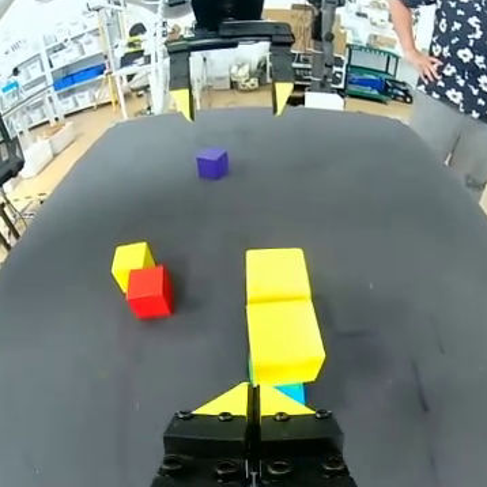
Before I do anything, I need to know how wide the yellow cube at pixel x=287, y=353 is. (in cm)

Probably around 3 centimetres.

